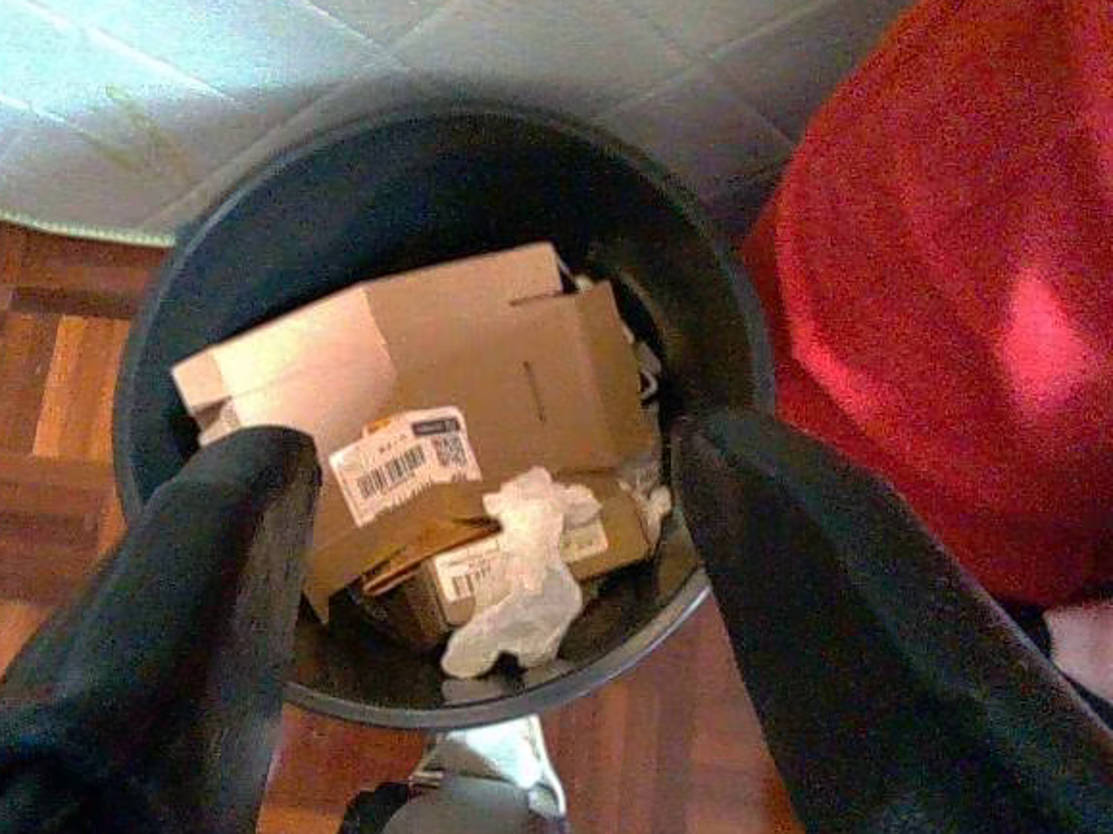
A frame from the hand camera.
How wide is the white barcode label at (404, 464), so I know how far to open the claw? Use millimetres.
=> 48 mm.
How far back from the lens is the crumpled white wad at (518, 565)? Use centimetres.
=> 40.6 cm.
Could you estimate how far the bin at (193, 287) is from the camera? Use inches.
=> 15.9 in.
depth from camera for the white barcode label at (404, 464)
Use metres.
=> 0.441 m.
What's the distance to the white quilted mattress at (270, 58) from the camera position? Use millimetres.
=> 383 mm.
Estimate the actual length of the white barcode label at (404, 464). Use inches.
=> 3.1 in.
